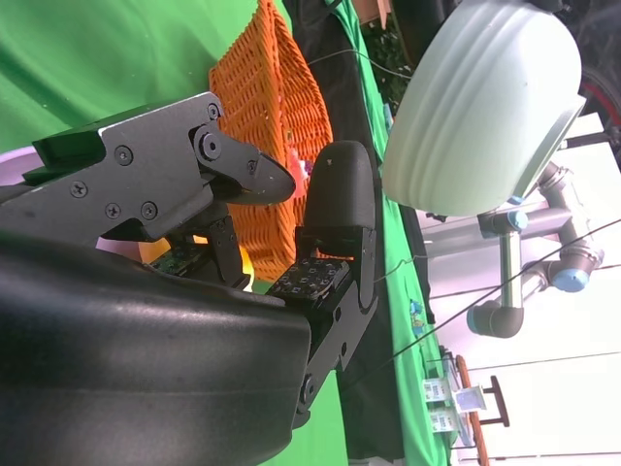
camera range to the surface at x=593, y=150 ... 70.6 inches
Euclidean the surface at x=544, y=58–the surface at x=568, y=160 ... 75.6 inches
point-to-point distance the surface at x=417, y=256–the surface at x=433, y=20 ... 40.7 inches
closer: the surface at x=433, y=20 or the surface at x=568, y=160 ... the surface at x=433, y=20
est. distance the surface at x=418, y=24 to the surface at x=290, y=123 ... 10.0 inches
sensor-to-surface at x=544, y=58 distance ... 9.8 inches
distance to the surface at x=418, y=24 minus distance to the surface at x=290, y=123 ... -9.1 inches
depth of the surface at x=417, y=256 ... 48.8 inches
